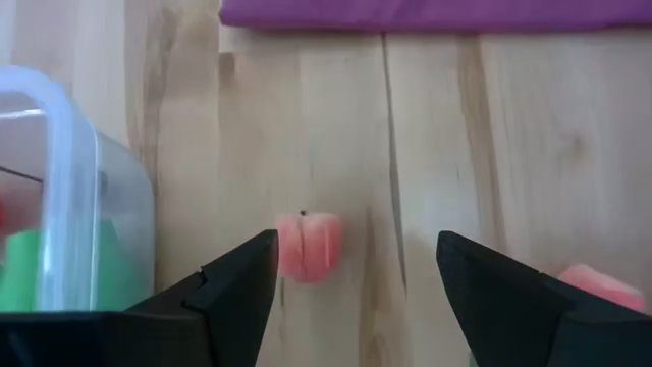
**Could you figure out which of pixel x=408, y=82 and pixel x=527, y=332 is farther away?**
pixel x=408, y=82

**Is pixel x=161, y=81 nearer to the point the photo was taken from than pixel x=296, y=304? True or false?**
false

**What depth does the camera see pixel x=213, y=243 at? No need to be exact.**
17 cm

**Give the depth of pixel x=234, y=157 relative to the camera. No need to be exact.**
18 cm

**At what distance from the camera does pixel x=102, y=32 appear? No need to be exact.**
20 cm

